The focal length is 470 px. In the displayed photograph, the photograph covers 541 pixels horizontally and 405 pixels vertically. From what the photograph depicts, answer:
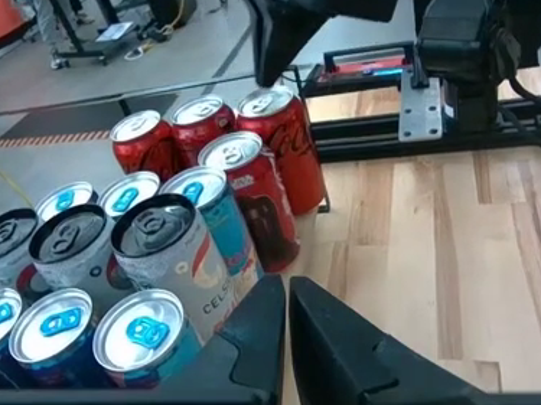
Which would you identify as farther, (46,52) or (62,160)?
(46,52)

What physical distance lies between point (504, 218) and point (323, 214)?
184mm

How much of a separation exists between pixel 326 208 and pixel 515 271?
0.676 ft

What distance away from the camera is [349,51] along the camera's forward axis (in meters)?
1.77

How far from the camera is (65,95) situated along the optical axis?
366.2cm

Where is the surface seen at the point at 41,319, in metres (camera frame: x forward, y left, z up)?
(0.264, 0.135, -0.069)

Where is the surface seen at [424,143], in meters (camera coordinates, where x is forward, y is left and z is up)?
(0.575, -0.184, 0.071)

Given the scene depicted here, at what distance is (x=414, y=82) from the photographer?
670 mm

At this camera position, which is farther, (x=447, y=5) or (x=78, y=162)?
(x=78, y=162)

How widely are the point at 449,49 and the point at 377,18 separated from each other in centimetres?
24.4

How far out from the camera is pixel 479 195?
504mm

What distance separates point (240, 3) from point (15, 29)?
7.747 ft

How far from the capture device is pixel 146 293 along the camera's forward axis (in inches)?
10.19

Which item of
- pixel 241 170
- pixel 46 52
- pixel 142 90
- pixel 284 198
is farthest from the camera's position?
pixel 46 52

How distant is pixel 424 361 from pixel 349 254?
1.397 feet

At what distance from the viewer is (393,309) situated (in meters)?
0.42

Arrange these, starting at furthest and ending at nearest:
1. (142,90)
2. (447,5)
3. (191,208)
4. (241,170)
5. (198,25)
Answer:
(198,25) > (142,90) > (447,5) > (241,170) > (191,208)

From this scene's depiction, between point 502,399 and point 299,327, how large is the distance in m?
0.06

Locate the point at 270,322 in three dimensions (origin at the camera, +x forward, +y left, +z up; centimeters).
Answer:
(7.8, 0.0, -2.0)

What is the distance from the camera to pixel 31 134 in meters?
3.25

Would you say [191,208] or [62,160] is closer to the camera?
[191,208]

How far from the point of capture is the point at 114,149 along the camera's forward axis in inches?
18.02

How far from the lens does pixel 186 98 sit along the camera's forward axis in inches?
118.01
